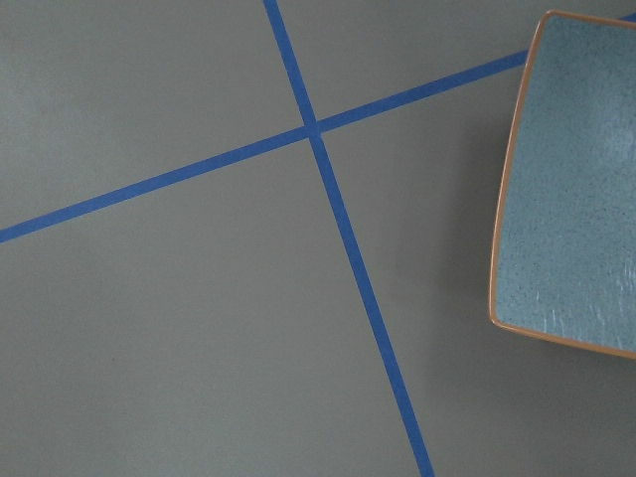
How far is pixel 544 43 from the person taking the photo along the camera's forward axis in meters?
0.294

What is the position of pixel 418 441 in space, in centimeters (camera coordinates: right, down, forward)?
(7.7, 15.3, 35.1)

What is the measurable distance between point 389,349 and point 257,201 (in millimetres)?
154

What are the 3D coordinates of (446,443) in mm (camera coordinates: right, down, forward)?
(98, 155, 350)

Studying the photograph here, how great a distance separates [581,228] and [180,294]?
29.4cm

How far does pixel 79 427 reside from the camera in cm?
36.7

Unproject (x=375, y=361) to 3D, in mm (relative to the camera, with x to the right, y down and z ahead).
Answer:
(44, 93, 356)

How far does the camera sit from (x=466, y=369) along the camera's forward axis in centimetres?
35.2

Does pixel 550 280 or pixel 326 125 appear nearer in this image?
pixel 550 280

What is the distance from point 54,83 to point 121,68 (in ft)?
0.190

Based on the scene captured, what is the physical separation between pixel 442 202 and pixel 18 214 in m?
0.341

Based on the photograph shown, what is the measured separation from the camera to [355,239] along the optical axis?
359mm

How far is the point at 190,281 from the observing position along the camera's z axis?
36.5cm

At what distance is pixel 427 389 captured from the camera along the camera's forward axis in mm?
353

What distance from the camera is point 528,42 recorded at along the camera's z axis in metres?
0.357

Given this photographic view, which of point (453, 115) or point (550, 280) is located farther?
point (453, 115)

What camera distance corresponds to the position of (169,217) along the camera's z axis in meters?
0.367

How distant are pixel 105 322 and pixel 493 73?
14.28 inches

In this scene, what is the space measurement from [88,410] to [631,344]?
392 millimetres

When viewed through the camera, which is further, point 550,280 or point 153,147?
point 153,147

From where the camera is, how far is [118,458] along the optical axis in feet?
1.195
